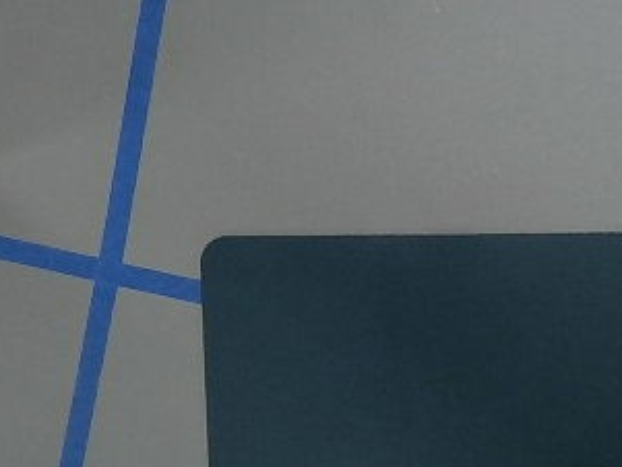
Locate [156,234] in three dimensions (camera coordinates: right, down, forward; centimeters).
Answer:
(-6.5, 0.1, 41.0)

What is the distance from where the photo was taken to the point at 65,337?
0.419m

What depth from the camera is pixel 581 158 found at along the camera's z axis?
0.390m

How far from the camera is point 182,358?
415 mm

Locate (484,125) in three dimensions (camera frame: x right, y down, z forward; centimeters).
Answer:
(7.2, -4.5, 39.2)

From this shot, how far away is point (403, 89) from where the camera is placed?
15.50 inches

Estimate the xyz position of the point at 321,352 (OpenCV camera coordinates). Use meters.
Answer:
(0.005, 0.051, 0.408)

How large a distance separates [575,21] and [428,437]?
0.185m

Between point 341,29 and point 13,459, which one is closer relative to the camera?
point 341,29

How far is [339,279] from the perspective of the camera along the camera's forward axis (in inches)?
15.92

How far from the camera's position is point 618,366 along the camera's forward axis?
397 millimetres

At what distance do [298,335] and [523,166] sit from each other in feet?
0.391

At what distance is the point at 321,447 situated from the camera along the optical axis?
0.413m

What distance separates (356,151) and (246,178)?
4.7 cm

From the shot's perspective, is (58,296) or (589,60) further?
(58,296)

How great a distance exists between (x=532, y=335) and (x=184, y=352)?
14.9 centimetres

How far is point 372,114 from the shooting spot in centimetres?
39.6

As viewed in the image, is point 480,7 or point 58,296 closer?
point 480,7

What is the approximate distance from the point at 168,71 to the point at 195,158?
37 millimetres

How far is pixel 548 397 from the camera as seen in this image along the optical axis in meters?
0.401

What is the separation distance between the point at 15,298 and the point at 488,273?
20.3 centimetres
